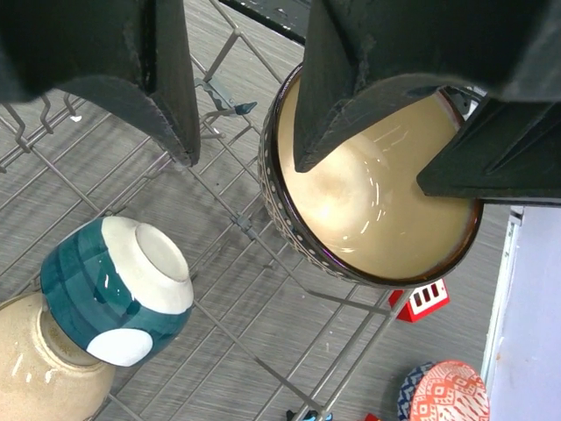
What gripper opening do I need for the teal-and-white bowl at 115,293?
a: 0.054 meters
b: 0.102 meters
b

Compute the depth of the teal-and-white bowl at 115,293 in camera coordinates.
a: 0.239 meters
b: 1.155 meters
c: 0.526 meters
a

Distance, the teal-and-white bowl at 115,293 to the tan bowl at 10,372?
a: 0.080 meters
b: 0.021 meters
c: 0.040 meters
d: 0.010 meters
a

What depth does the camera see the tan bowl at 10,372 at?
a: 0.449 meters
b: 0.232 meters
b

